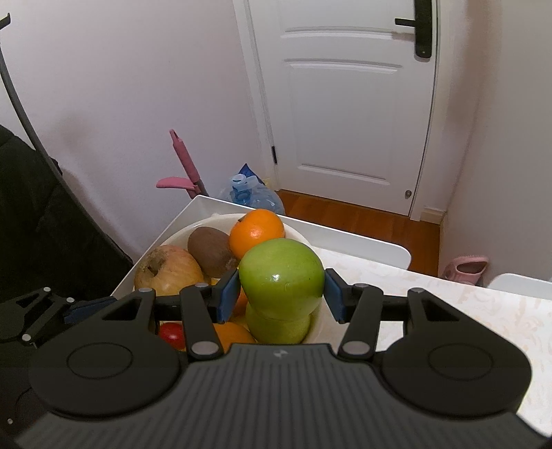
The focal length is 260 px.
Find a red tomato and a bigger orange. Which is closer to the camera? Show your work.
Red tomato: at (171, 332), depth ≈ 20.4 cm
Bigger orange: at (257, 226), depth ≈ 24.3 cm
Compare the depths: 20.4 < 24.3
Closer: red tomato
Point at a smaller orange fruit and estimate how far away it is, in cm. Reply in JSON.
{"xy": [230, 332], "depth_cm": 17.9}
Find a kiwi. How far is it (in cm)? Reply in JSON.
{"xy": [207, 244], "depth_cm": 26.8}
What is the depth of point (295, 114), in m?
1.163
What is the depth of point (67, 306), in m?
0.147
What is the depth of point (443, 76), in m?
0.718
